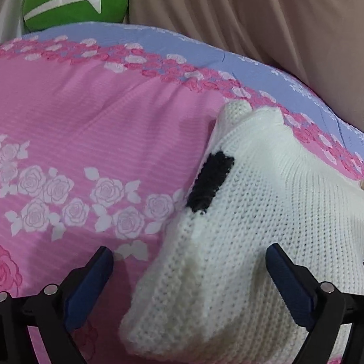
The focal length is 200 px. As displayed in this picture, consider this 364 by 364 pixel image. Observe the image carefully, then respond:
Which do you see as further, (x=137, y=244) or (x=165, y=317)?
(x=137, y=244)

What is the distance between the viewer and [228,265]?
3.84 inches

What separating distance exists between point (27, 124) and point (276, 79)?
19.17 inches

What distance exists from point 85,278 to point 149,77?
265 millimetres

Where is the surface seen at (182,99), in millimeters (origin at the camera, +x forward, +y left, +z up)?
(238, 0, 104)

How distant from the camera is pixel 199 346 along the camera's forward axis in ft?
0.24

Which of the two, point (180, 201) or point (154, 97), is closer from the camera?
point (180, 201)

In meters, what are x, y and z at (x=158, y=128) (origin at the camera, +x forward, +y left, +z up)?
(0.191, 0.023, 0.052)

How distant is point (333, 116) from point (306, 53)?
0.663ft

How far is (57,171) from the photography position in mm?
134

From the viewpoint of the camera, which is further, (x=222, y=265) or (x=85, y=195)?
(x=85, y=195)

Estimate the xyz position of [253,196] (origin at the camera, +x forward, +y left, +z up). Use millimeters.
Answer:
(124, -46, -9)

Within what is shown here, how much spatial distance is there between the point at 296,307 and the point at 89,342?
4.27 inches

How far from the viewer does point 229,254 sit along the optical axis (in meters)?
0.10

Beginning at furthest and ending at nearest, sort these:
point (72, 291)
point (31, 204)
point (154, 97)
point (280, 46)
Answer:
point (280, 46) > point (154, 97) > point (31, 204) > point (72, 291)

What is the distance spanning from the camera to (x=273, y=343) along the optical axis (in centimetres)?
7.5

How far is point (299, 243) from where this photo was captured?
11.9cm

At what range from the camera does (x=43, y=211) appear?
0.11 metres

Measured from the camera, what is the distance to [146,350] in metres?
0.07

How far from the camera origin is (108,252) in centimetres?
10.5

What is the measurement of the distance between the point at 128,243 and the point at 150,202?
1.37 inches

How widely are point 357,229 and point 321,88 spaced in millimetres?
553

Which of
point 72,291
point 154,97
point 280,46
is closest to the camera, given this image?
point 72,291
